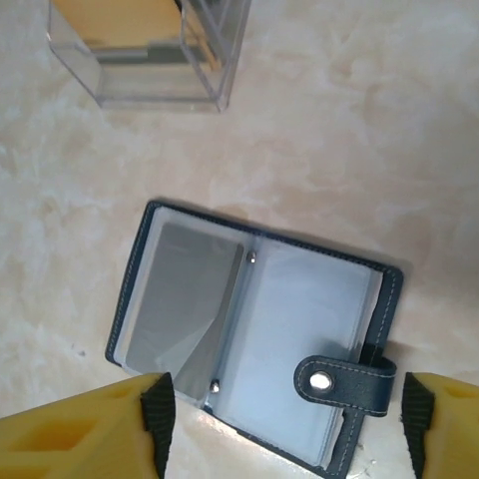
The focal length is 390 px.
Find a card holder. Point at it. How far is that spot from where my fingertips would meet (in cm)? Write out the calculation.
Where the fingertips would meet: at (289, 392), depth ≈ 9.3 cm
Card holder: at (267, 323), depth ≈ 19.7 cm
Forward = object depth − fingertip depth = 19.7 − 9.3 = 10.4 cm
Right of the fingertips ≈ -1.0 cm
Down from the fingertips ≈ 0.5 cm
Straight-line distance = √(forward² + right² + down²) = √(10.4² + (-1.0)² + 0.5²) = 10.5 cm
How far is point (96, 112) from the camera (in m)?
0.28
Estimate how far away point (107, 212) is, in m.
0.26
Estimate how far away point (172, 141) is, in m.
0.25
